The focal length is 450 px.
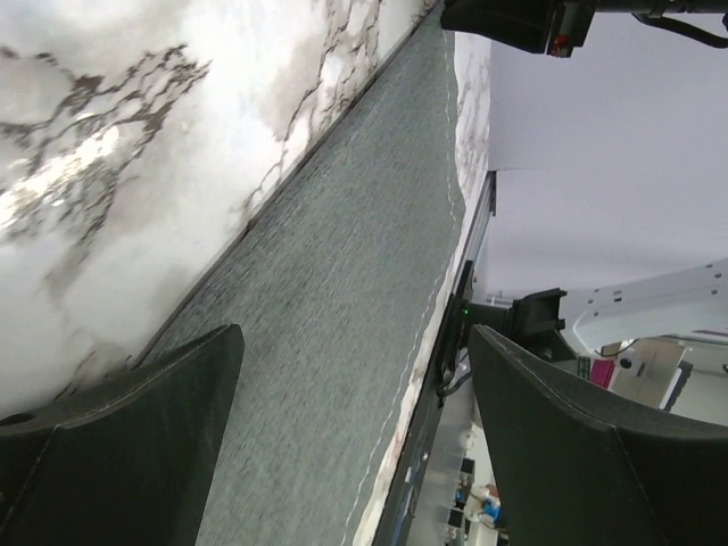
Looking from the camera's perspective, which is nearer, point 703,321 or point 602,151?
point 703,321

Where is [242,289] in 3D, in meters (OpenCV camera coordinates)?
(-0.043, 0.004, 0.155)

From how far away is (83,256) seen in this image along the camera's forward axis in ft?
0.327

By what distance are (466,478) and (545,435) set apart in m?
0.961

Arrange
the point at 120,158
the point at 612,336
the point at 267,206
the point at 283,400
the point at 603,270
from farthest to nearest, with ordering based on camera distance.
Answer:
1. the point at 603,270
2. the point at 612,336
3. the point at 283,400
4. the point at 267,206
5. the point at 120,158

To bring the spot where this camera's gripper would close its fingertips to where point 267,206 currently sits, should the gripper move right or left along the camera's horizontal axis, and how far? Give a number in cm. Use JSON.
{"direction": "left", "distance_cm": 3.0}

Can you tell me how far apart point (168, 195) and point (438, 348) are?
1.474ft

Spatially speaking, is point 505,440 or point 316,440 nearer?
point 505,440

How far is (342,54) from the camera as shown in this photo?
8.03 inches

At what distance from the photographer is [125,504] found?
3.34 inches

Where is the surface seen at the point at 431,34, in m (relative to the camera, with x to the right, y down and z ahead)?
(0.048, -0.181, 0.329)

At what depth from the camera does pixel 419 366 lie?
0.448 m

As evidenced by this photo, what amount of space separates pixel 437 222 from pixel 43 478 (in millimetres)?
390

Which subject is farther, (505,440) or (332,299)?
(332,299)

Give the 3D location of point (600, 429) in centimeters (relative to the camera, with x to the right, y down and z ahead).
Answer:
(3.5, 2.3, 6.6)

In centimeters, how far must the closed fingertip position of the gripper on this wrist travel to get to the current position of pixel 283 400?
6.3

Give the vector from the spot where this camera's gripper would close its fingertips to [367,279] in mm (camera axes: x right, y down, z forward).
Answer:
(7, -18, 120)

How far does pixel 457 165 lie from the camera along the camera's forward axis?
493mm

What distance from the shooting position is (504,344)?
0.395ft

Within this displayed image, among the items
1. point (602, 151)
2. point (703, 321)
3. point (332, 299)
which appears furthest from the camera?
point (602, 151)

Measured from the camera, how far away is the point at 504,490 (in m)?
0.113

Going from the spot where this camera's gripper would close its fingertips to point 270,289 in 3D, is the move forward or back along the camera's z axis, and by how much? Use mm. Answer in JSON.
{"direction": "forward", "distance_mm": 22}

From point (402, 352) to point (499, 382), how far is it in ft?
0.826

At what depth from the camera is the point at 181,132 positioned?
0.399ft

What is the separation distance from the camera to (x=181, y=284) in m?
0.130

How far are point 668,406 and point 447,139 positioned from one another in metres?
0.716
